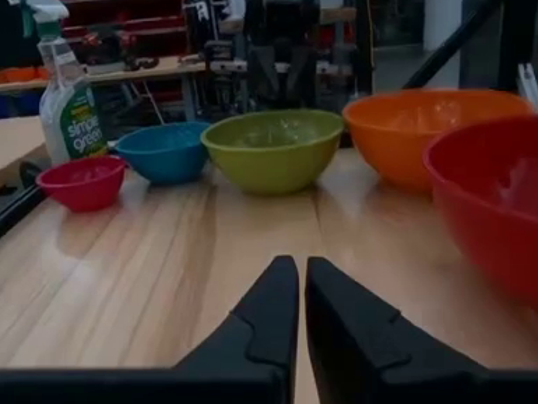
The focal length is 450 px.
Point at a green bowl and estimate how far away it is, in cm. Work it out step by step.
Location: (285, 161)
Endpoints: (212, 159), (337, 147)
Span in pixels = √((337 − 212)² + (159 − 147)²) = 126 px
Actual span ≈ 16.1 cm
Depth = focal length × actual span ÷ span in pixels = 450 × 16.1 ÷ 126 = 57.5 cm
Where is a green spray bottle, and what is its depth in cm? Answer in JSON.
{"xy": [71, 125], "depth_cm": 66.3}
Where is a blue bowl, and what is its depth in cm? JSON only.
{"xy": [164, 153], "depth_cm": 64.2}
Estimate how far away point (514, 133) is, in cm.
43.5
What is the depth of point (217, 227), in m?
0.533
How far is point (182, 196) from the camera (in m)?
0.630
